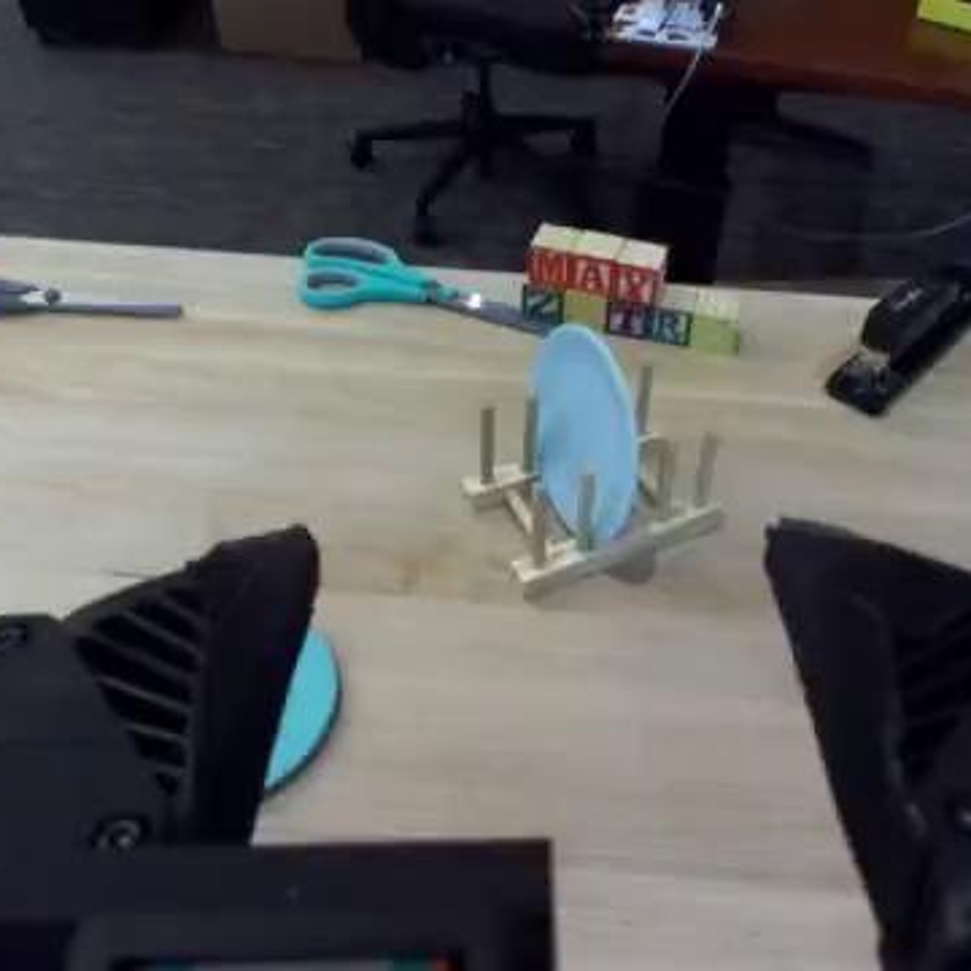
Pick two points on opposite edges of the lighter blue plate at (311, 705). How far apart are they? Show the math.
Physical size ≈ 6.9 cm
Edge pixels: (291, 778), (328, 643)
Apparent size = sqrt((328 - 291)^2 + (778 - 643)^2) = 140 px
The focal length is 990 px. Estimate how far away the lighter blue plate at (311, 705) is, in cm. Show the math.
Depth = focal length * physical size / apparent size = 990 * 6.9 / 140 = 48.8 cm
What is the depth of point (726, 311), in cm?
66.8
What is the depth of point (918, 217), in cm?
255.4
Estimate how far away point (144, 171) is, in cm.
262.9
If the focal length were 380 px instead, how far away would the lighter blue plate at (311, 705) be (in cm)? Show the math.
Depth = focal length * physical size / apparent size = 380 * 6.9 / 140 = 18.7 cm
